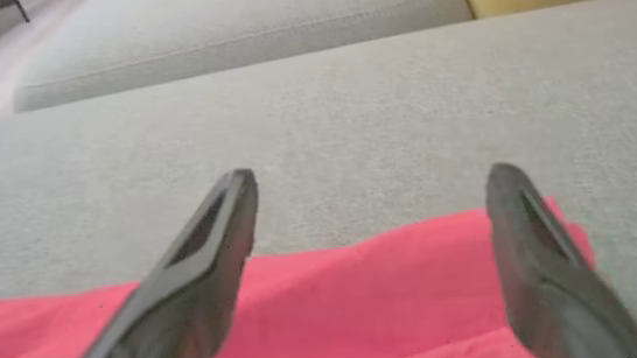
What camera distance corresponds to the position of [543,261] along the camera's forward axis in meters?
0.081

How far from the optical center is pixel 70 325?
235mm

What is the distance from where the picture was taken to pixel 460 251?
186 mm

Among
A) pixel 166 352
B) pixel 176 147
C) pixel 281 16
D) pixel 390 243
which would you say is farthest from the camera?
pixel 281 16

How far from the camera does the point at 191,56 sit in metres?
0.642

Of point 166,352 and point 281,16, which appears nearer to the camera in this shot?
point 166,352

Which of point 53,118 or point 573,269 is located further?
point 53,118

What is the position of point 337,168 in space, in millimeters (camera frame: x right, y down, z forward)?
(10, -5, 296)

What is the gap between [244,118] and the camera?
0.371m

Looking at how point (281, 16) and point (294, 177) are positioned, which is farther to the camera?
point (281, 16)

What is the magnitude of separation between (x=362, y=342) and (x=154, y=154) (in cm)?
22.2

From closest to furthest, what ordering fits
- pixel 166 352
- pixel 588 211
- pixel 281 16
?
pixel 166 352
pixel 588 211
pixel 281 16

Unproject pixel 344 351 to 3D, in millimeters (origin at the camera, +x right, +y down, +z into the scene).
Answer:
(9, 54, 183)

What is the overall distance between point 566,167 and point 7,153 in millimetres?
379

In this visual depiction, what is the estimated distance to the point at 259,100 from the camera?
15.29 inches

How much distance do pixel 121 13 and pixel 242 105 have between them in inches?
16.49

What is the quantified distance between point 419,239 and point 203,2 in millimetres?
569

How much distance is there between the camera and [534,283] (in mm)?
79

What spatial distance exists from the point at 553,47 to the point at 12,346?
32.8 centimetres

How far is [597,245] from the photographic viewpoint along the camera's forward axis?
8.61 inches

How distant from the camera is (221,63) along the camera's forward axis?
64.6cm

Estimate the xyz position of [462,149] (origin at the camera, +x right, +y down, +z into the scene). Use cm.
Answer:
(7.2, -1.5, 28.4)

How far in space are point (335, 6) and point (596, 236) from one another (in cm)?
46.1
